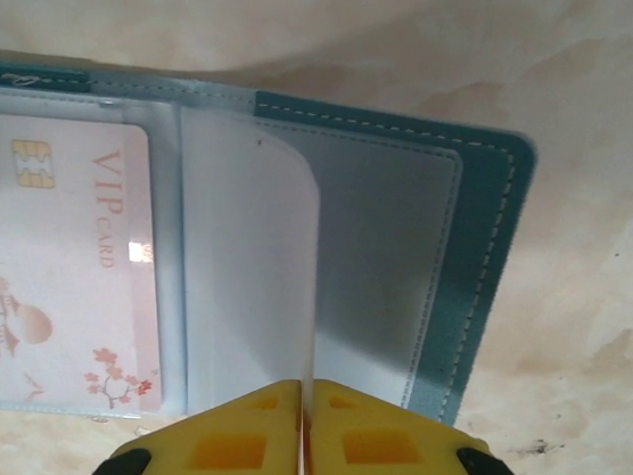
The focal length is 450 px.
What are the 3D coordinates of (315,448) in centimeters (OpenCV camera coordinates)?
(0.0, 3.0, 6.5)

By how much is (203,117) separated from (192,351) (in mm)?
68

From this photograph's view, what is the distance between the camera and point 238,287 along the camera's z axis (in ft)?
0.400

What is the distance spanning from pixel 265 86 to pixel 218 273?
0.166 feet

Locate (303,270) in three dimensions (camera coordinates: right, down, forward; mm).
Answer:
(-4, 9, 120)

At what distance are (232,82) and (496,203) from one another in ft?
0.242

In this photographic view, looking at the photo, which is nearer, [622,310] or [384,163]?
[384,163]

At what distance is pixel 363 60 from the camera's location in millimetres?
105

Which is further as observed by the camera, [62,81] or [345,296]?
[345,296]

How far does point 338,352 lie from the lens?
13.2cm

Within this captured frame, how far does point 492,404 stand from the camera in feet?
0.488

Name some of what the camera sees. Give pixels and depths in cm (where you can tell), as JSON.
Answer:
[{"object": "clear sleeve leaf", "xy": [247, 262]}, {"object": "pink VIP card", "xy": [54, 273], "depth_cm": 12.0}]

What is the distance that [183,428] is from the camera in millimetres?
69

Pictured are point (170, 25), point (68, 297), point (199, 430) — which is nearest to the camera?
point (199, 430)

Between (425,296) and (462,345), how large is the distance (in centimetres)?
2.3

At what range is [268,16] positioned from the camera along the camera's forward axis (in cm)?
10.0

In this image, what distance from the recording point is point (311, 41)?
0.103 meters

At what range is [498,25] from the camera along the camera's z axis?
102 millimetres
